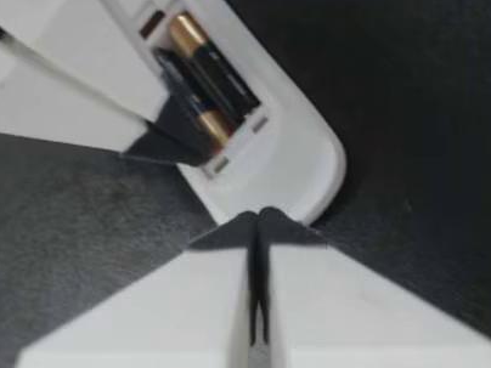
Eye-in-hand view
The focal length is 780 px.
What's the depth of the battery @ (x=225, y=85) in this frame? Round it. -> The depth is 27 centimeters.
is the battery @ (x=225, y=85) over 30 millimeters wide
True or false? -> false
